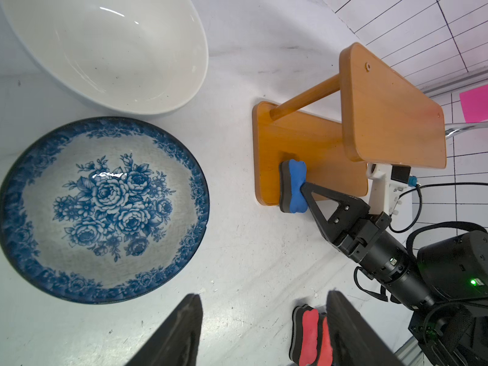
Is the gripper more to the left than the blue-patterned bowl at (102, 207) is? nope
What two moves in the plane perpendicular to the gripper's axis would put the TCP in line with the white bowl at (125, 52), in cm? 12.4 left; 10.4 up
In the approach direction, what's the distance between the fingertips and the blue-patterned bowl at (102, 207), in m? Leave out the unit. 0.083
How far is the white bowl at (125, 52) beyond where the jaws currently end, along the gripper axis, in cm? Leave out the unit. 16.2
